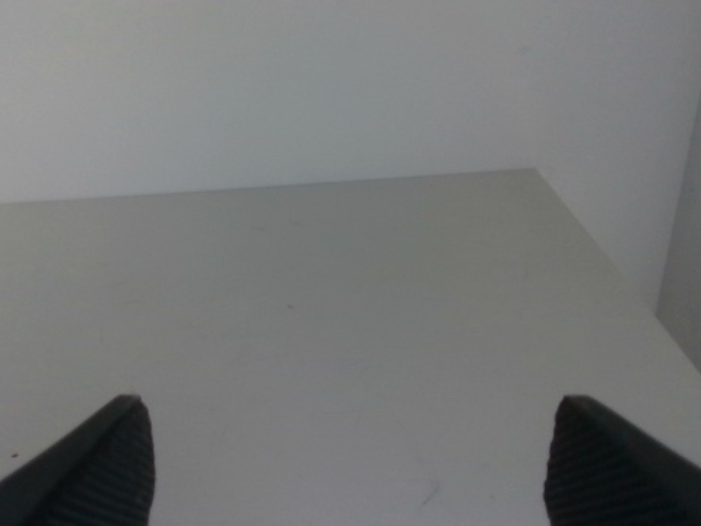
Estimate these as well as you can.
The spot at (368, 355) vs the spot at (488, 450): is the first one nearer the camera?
no
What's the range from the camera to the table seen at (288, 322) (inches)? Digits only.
17.6
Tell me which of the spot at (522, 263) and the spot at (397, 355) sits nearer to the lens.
spot at (397, 355)
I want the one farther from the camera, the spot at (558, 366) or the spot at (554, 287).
spot at (554, 287)
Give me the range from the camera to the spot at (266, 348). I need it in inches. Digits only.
16.5
